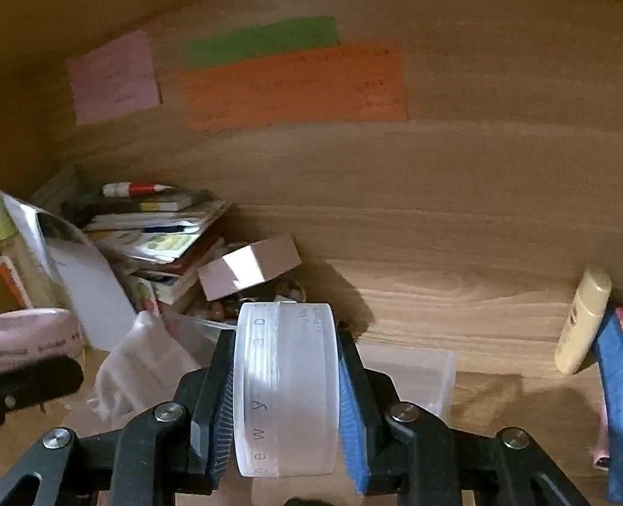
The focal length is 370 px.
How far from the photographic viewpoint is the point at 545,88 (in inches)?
8.30

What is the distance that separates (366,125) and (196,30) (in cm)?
17.2

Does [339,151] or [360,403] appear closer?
[360,403]

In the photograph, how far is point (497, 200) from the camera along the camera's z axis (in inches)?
10.64

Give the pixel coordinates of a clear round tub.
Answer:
[286, 392]

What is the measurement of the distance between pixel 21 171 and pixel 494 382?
1.931ft

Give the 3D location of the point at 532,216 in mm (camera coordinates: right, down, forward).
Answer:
(181, -29, 264)

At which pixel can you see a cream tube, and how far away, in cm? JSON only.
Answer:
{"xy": [582, 321], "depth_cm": 24.1}

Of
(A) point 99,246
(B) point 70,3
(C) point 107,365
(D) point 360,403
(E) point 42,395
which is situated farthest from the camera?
(A) point 99,246

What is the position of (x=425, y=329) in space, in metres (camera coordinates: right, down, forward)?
(0.115, 0.076, 0.355)

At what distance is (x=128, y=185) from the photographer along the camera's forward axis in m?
0.358

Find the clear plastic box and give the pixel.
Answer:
(414, 374)

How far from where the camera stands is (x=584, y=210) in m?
0.242

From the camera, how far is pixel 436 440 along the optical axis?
67 millimetres

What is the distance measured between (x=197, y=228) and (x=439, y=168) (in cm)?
20.6

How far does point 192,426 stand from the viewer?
0.071 m

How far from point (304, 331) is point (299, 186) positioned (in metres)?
0.235

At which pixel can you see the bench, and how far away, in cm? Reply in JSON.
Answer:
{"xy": [523, 398], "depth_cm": 26.4}

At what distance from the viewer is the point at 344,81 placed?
264 mm

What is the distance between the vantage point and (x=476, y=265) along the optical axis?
0.304 meters

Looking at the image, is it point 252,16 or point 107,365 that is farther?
point 252,16

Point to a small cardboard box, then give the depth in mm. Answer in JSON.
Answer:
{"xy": [252, 266], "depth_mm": 301}
